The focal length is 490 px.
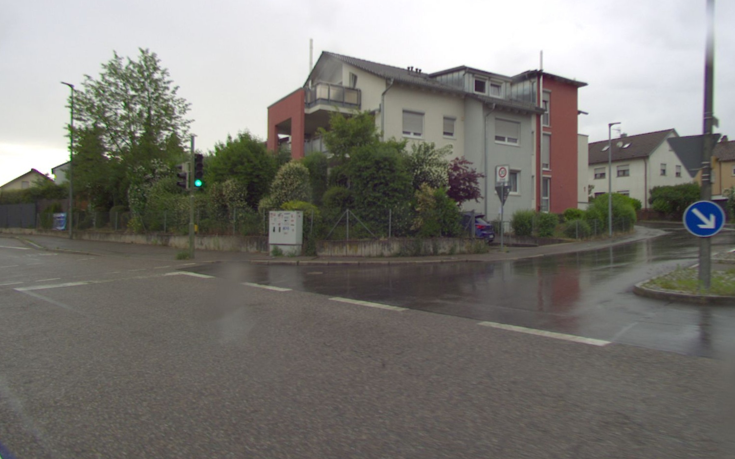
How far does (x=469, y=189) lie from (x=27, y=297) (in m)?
14.6

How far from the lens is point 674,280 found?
860 centimetres

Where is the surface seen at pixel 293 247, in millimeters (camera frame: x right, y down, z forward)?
(-2426, 580, 16174)

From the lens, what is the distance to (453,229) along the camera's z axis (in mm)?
17401

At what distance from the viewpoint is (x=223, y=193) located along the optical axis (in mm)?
19039

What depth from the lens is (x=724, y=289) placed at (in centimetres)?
760

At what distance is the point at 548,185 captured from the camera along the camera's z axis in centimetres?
3141

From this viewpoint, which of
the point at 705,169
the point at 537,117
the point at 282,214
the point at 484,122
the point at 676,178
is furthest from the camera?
the point at 705,169

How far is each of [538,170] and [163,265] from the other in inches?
944

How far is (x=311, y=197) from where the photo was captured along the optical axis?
17.6 m

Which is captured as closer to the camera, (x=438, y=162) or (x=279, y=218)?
(x=279, y=218)

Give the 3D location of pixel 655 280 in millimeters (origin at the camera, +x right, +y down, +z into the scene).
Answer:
(5279, 911, 8847)

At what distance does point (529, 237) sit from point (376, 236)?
1077 cm

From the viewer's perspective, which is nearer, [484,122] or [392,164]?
[392,164]

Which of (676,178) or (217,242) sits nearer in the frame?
(217,242)

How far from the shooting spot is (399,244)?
16.4 m

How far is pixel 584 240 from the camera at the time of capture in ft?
77.1

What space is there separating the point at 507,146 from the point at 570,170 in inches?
305

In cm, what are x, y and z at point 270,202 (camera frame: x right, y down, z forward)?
(-346, -94, 1765)

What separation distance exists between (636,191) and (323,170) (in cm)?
4528

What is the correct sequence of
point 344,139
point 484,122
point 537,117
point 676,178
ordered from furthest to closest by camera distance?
point 676,178 → point 537,117 → point 484,122 → point 344,139

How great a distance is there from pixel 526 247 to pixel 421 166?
19.3 ft

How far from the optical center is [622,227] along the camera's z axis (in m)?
29.8
